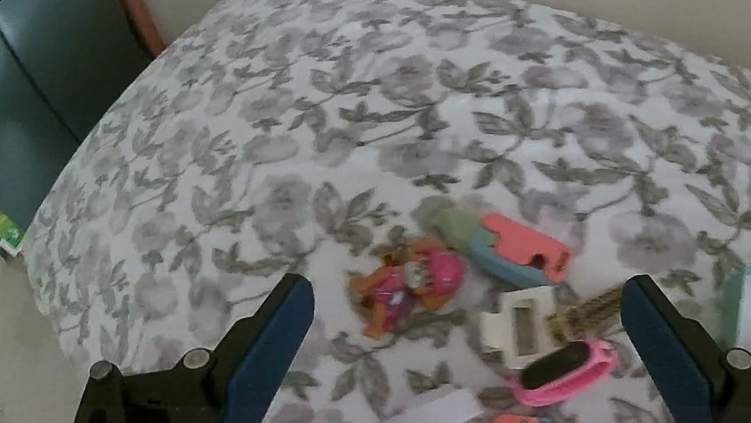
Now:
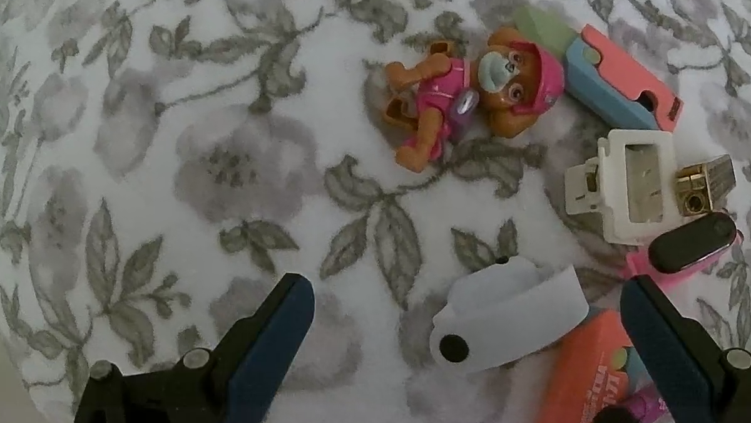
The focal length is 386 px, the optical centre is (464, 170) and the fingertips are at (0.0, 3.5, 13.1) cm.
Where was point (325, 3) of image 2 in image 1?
[319, 230]
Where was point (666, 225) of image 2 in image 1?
[539, 356]
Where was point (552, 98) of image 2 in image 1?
[454, 283]
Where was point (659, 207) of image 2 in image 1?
[535, 344]
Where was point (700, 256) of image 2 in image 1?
[557, 377]
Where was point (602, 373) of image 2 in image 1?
out of view
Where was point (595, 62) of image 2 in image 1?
[492, 243]
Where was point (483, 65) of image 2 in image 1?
[407, 271]
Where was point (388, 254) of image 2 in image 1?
[369, 387]
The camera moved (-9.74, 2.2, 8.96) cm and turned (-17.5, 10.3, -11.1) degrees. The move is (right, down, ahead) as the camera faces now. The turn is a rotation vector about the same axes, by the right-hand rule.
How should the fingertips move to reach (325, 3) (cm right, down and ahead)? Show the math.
Match in image 1: (319, 230)
Lens distortion: large, but it mostly cancels out here
Corrected for the turn = (319, 230) rotated by (17.5, -10.3, 11.1) degrees = (233, 72)
Disparity in x = 233 - 325 = -92 px
Pixels from centre = 233 - 464 = -231 px
Depth = (focal length * move right - pixels from centre * move ahead) / disparity = (386 * (-9.74) - (-231) * 8.96) / (-92) = (-3759.64 - (-2069.76)) / (-92) = -1689.88 / (-92) = 18.4 cm
Right of the camera ~ -7.5 cm
Down from the camera ~ -9.0 cm
Offset = (right, down, depth) - fingertips = (-7.5, -9.0, 18.4) - (0.0, 3.5, 13.1) = (-7.5, -12.5, 5.3) cm
Between the fingers? no
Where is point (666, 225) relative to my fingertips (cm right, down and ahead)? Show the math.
Match in image 1: (539, 356)
Lens distortion: too large to triangulate
Depth ~ 15.1 cm
Right of the camera ~ 8.8 cm
Down from the camera ~ 2.4 cm
Offset = (right, down, depth) - fingertips = (8.8, 2.4, 15.1) - (0.0, 3.5, 13.1) = (8.8, -1.1, 2.0) cm
Between the fingers? no
